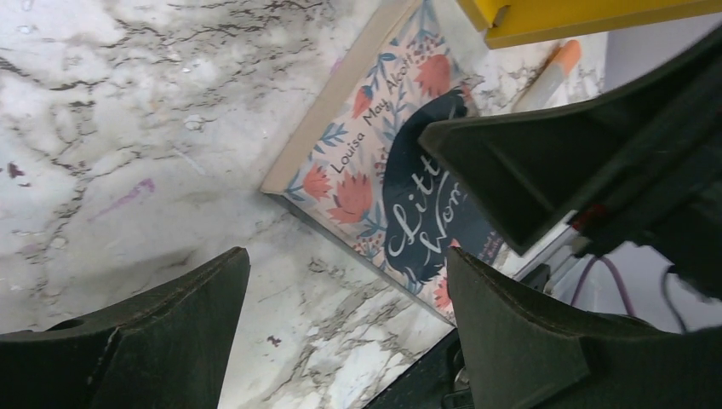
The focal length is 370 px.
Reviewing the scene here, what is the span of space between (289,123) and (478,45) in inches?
7.10

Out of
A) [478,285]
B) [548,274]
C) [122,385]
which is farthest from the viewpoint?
[548,274]

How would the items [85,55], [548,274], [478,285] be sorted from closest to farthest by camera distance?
1. [478,285]
2. [85,55]
3. [548,274]

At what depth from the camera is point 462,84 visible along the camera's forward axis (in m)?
0.230

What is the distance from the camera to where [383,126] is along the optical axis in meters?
0.198

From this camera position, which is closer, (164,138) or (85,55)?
(85,55)

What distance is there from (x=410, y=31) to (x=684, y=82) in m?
0.120

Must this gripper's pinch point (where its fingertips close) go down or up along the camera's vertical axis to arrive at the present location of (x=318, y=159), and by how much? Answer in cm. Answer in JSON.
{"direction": "up", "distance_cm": 4.2}

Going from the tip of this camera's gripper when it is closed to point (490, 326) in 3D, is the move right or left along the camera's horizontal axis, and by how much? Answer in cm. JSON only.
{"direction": "right", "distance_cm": 4.1}

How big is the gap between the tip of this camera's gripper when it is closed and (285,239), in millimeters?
60

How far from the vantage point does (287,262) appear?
201 millimetres

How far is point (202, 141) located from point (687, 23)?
548 millimetres

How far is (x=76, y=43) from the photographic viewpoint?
5.02 inches

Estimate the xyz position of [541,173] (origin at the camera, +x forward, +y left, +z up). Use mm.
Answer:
(158, -76, 15)

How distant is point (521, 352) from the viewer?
0.266 feet

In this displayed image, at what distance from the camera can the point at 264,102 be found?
177mm

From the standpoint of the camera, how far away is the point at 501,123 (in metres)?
0.165

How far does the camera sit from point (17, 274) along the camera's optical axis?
5.01 inches

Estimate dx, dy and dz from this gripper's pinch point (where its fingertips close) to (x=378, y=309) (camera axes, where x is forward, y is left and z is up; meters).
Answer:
(0.109, -0.017, -0.052)

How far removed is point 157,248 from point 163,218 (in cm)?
1.3

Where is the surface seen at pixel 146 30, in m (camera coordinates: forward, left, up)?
(0.140, 0.084, 0.069)

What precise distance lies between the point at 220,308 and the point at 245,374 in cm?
9.7

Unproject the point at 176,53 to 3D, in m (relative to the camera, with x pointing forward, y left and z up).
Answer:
(0.148, 0.076, 0.063)

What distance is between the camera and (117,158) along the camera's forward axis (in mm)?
141

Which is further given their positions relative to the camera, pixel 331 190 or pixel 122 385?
pixel 331 190

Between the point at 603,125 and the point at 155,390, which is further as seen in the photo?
the point at 603,125
